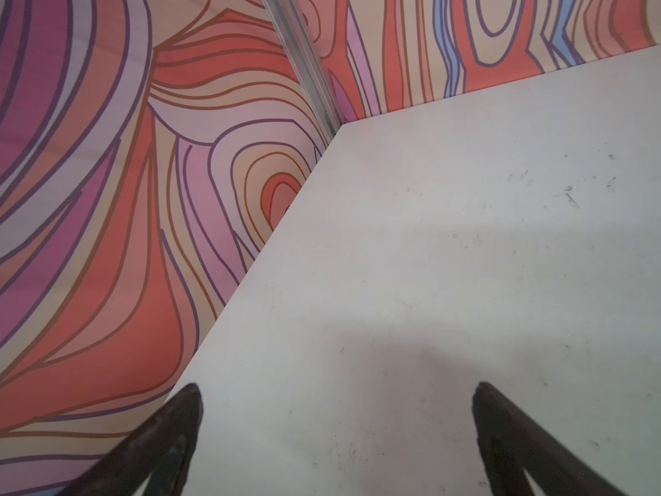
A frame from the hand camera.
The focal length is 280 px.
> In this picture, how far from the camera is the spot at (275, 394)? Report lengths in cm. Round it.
The depth is 22 cm.
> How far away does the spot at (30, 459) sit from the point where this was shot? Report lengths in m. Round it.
Its depth is about 0.24 m.
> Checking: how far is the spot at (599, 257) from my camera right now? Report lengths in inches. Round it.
That's 7 in.
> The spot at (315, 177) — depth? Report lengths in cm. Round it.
About 42 cm.
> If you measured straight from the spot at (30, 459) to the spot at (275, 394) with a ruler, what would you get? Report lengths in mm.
It's about 214 mm.
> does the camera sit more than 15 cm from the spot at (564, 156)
Yep.
